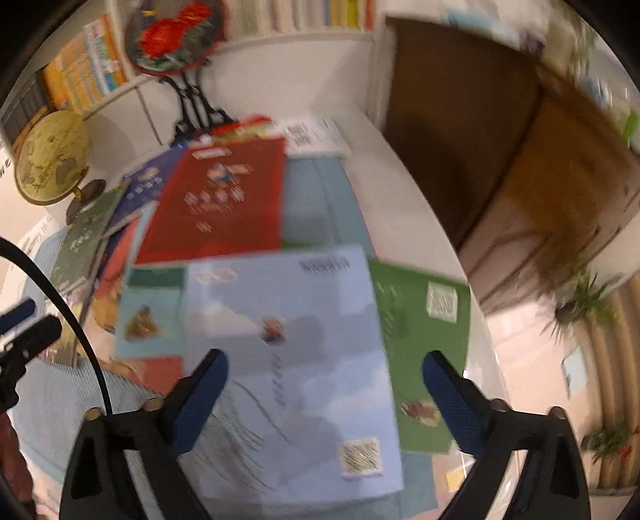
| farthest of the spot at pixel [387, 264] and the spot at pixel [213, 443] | The spot at pixel [387, 264] |
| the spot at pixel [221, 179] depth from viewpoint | 0.270 metres |
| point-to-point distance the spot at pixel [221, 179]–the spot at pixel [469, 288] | 0.304 metres |
